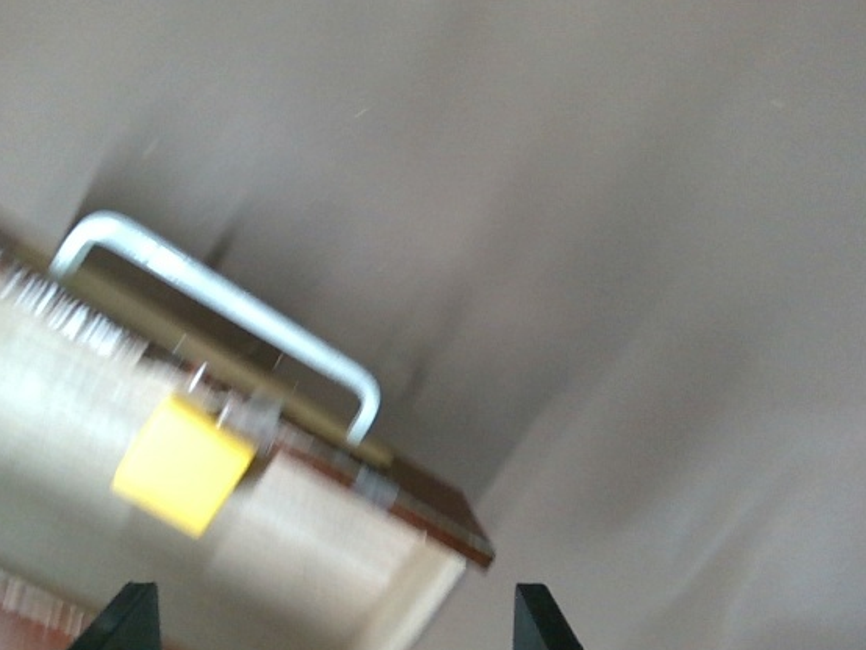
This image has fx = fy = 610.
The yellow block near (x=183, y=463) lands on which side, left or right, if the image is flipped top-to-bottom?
Left.
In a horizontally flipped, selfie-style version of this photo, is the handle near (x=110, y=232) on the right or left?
Right.
